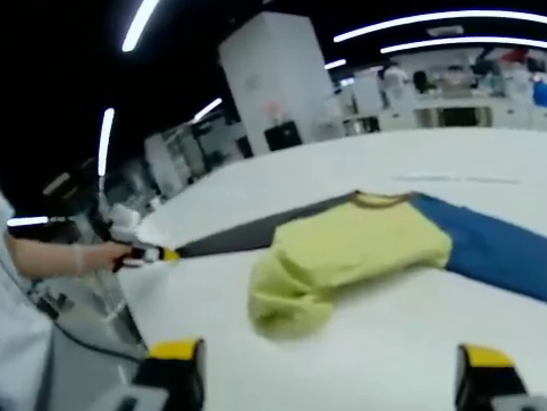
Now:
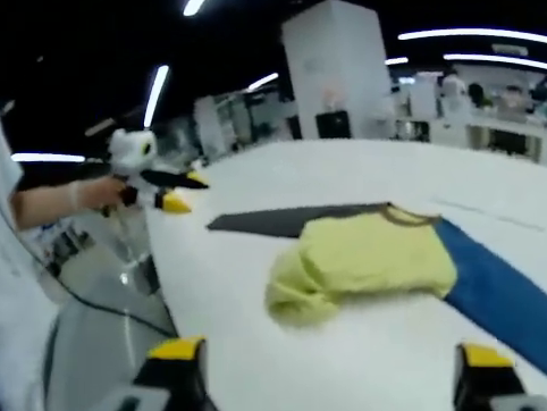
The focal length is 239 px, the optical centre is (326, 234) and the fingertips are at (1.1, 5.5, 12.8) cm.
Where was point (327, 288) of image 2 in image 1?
[315, 287]
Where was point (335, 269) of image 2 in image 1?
[319, 264]
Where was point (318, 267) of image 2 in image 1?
[300, 265]
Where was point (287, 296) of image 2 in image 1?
[271, 304]
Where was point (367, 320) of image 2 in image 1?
[367, 309]
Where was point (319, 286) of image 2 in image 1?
[306, 286]
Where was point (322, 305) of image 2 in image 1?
[314, 306]
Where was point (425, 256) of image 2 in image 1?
[409, 231]
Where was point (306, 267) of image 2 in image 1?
[288, 268]
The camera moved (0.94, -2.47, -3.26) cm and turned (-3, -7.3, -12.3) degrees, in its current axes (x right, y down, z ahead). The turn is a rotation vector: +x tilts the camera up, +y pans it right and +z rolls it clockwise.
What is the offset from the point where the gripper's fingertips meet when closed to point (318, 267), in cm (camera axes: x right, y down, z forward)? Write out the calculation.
Match in image 1: (300, 265)
Lens distortion: small
Corrected for the turn = (300, 265) rotated by (3, 7.3, 12.3) degrees = (326, 249)
Shift in y = 249 - 267 = -18 px
Pixels from centre = 249 - 234 = 15 px
Depth = (focal length × move down - pixels from centre × move ahead) / shift = (239 × (-2.47) - 15 × (-3.26)) / (-18) = (-590.33 - (-48.9)) / (-18) = -541.43 / (-18) = 30.1 cm
Right of the camera = (x - centre x) × depth / focal length = (318 - 326) × 30.1 / 239 = -1.0 cm
Down from the camera = (y - centre y) × depth / focal length = (267 - 234) × 30.1 / 239 = 4.2 cm
From the fingertips = (right, down, depth) - fingertips = (-1.0, 4.2, 30.1) - (1.1, 5.5, 12.8) = (-2.1, -1.3, 17.3) cm
Between the fingers? no
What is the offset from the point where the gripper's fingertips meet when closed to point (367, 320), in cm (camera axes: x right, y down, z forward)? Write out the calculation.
Match in image 1: (367, 309)
Lens distortion: small
Corrected for the turn = (367, 309) rotated by (3, 7.3, 12.3) degrees = (382, 308)
Shift in x = 382 - 367 = 15 px
Pixels from centre = 382 - 326 = 56 px
Depth = (focal length × move right - pixels from centre × move ahead) / shift = (239 × 0.94 - 56 × (-3.26)) / 15 = (224.66 - (-182.56)) / 15 = 407.22 / 15 = 27.1 cm
Right of the camera ≈ 5.0 cm
Down from the camera ≈ 10.5 cm
From the fingertips = (right, down, depth) - fingertips = (5.0, 10.5, 27.1) - (1.1, 5.5, 12.8) = (3.9, 5.0, 14.3) cm
Between the fingers? no
